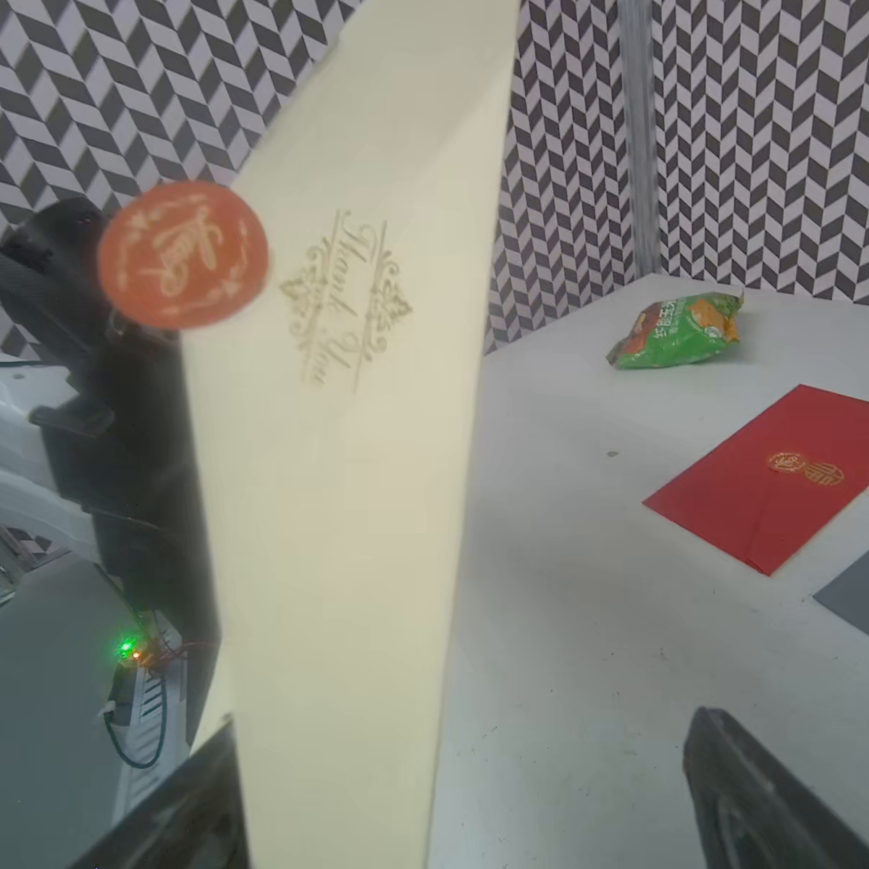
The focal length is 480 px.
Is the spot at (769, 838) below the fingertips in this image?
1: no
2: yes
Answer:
2
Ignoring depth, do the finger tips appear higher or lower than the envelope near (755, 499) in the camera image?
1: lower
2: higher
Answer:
1
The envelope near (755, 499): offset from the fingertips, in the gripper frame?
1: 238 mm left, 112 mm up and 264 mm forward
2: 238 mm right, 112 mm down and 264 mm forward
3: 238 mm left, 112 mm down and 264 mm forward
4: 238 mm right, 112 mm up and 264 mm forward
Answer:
2
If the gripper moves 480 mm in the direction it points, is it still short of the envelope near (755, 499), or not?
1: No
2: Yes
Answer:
1
